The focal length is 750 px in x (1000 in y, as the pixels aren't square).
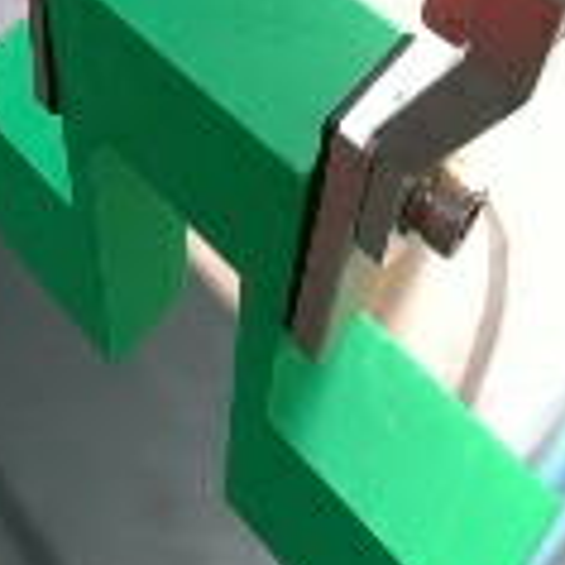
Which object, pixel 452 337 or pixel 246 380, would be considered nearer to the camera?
pixel 246 380

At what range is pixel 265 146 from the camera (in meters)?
0.155

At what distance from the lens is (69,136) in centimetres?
21.2

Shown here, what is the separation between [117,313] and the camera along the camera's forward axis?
0.260 metres

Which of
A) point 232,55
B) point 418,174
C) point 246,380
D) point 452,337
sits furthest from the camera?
point 452,337

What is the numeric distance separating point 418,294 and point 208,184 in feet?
1.478

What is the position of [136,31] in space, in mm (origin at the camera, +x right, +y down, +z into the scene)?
(-33, -43, 168)

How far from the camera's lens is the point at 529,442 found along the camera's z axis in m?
0.581

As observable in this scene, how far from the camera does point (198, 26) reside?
17.0 centimetres

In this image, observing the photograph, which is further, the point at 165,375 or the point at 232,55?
the point at 165,375

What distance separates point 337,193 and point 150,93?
5.0 centimetres

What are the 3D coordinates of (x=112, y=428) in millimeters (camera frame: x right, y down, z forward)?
(-122, 79, 528)

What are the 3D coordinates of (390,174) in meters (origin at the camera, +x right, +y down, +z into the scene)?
(0.019, -0.015, 0.145)

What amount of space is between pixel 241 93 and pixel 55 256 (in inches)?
4.92

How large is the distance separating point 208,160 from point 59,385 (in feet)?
1.325

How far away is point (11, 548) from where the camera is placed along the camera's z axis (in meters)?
0.473

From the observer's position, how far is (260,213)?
0.542 feet

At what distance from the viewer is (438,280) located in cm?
60.2

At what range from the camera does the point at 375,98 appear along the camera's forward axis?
152 millimetres

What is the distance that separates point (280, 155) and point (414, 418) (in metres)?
0.085

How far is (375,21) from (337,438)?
8.3 cm

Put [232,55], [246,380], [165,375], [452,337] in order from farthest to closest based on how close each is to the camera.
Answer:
[452,337]
[165,375]
[246,380]
[232,55]

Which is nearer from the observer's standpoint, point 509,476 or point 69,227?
point 509,476
